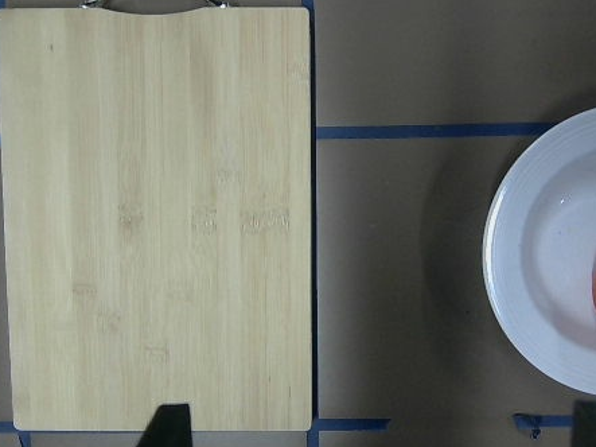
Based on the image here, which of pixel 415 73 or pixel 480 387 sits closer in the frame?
pixel 415 73

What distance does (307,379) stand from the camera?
0.507m

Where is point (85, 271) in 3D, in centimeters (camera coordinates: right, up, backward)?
(-16.7, -3.7, -50.2)

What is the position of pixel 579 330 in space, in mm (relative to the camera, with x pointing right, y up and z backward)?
(221, -84, -485)

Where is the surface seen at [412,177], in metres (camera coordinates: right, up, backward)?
(0.091, 0.037, -0.491)

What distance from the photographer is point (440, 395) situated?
1.686 feet

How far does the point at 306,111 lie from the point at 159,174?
0.407 ft

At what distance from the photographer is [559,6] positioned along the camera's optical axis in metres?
0.466

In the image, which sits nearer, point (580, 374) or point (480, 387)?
point (580, 374)

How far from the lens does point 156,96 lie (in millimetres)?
482

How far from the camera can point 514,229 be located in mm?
464

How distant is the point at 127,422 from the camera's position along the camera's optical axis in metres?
0.516

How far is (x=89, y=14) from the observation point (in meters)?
0.476

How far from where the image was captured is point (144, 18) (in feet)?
1.558

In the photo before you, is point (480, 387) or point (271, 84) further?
point (480, 387)

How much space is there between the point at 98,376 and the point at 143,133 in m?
0.196

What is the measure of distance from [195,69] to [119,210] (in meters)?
0.125

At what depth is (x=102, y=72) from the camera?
0.481 metres

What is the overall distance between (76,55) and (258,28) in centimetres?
14.1

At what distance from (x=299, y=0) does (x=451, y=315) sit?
0.911ft

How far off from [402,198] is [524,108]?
4.67 inches
